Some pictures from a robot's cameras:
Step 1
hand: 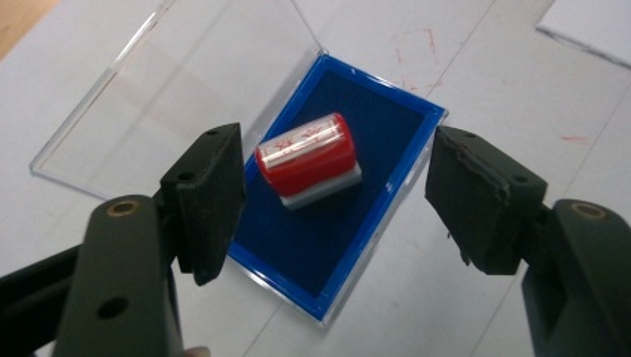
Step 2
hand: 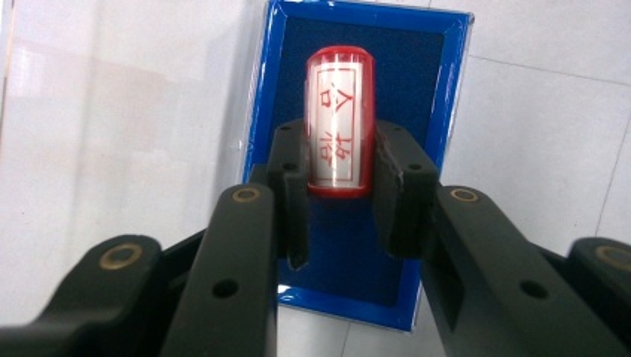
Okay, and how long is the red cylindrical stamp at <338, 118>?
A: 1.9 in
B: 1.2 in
A
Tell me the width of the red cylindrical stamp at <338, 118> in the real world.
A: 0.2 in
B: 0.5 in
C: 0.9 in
C
